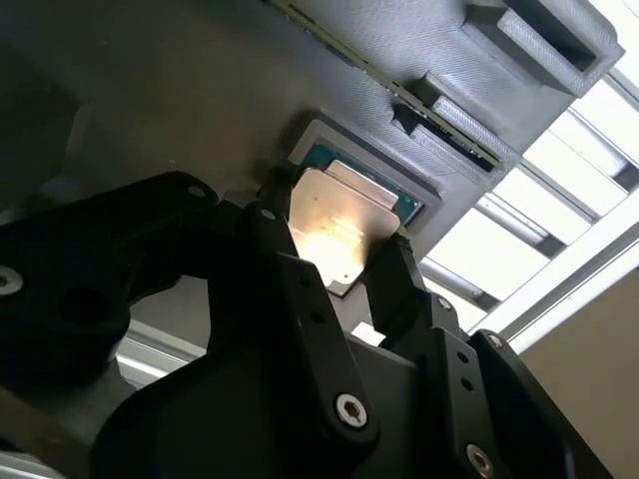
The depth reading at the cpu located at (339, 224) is 14.7 centimeters.
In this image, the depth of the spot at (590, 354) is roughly 22.4 centimeters.
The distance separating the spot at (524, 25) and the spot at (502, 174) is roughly 4.3 centimeters.
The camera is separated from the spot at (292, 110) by 13.9 centimeters.
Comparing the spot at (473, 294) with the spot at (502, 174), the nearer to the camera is the spot at (502, 174).
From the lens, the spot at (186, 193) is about 10.8 centimeters away.
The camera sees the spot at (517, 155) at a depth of 12.4 centimeters.
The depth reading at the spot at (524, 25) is 10.5 centimeters.
